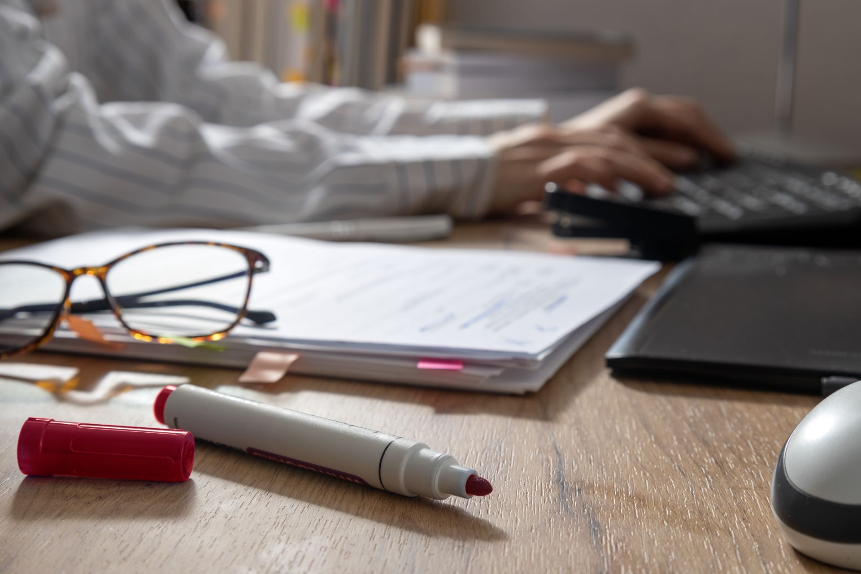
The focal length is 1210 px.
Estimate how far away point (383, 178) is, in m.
0.732
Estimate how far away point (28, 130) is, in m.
0.656
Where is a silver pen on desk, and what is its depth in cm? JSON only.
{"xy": [366, 229], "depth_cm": 69.3}
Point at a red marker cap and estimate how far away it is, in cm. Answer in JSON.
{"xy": [104, 451], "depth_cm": 38.1}
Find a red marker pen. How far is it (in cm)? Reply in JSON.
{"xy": [319, 444], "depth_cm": 38.1}
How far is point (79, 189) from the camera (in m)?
0.669
